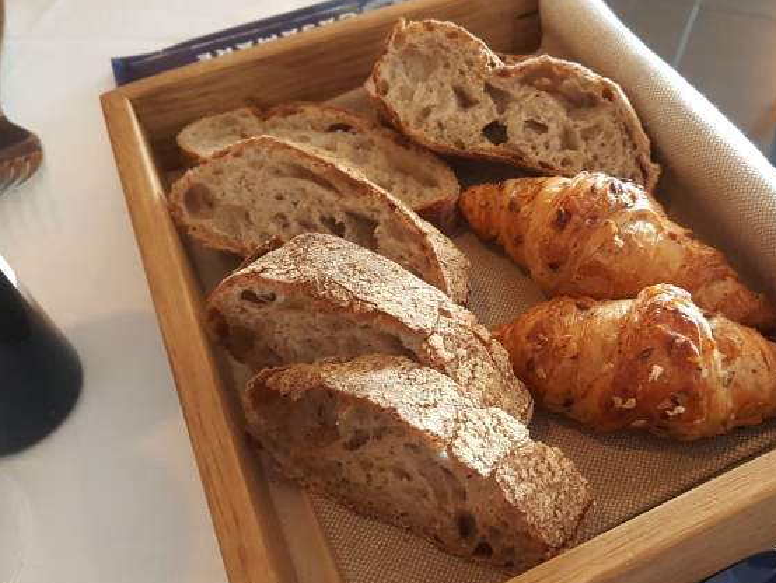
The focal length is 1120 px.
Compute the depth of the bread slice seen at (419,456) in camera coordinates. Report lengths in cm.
37.5 centimeters
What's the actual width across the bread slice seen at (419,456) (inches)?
2.1 inches
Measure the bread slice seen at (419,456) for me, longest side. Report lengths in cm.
12.1 centimeters
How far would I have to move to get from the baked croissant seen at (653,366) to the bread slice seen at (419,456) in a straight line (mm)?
87 millimeters
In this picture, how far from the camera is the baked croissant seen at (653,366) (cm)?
39.3 centimeters
